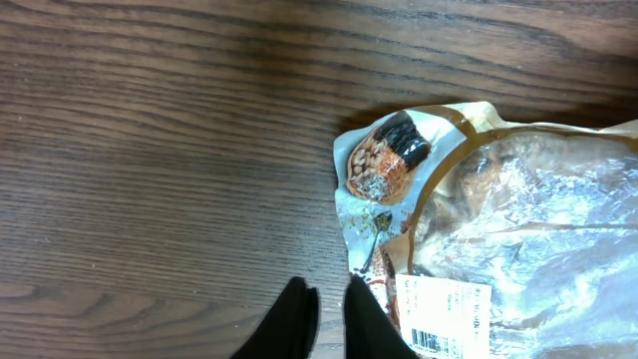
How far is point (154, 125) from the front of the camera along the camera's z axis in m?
0.144

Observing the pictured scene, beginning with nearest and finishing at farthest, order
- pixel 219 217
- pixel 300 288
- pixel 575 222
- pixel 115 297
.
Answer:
pixel 300 288
pixel 575 222
pixel 219 217
pixel 115 297

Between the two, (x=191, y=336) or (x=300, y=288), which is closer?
(x=300, y=288)

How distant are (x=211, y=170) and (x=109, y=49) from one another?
0.064 metres

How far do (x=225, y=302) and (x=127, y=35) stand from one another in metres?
0.143

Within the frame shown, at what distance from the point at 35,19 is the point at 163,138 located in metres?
0.064

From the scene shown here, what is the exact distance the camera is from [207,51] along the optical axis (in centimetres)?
13.0

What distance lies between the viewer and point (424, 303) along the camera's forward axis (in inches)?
5.86

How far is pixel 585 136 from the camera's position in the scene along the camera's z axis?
0.372 ft

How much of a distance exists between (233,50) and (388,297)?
132mm

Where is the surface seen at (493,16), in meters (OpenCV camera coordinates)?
(0.066, -0.062, 0.121)

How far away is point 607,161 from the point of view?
0.364ft

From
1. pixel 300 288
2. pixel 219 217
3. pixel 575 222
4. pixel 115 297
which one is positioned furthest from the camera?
pixel 115 297

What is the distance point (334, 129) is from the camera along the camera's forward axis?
142mm

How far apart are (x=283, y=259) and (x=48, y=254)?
131 mm

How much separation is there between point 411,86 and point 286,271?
0.369 feet

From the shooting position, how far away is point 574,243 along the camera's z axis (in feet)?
0.406

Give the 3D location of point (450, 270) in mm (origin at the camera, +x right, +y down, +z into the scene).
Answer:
(56, 39, 138)

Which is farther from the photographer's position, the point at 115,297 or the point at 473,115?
the point at 115,297

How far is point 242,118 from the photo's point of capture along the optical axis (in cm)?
14.1

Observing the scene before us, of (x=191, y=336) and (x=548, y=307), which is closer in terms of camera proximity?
(x=548, y=307)

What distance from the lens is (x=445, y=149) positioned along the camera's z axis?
0.409 ft

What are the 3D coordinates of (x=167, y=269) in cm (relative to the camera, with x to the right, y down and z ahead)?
(-8.4, 4.9, 17.8)
